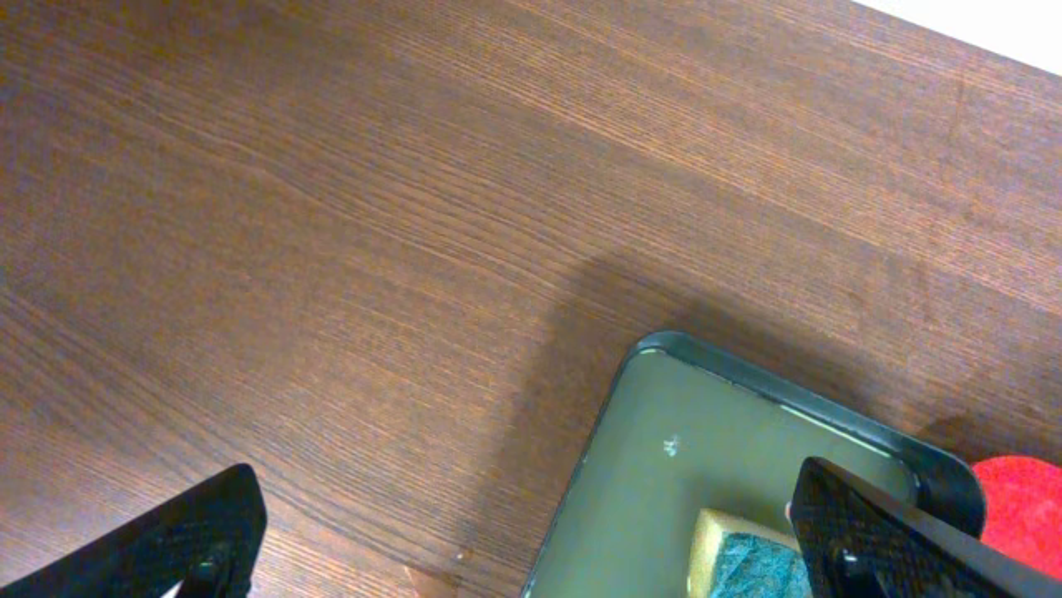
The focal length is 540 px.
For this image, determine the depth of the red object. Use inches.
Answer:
Its depth is about 11.4 in.
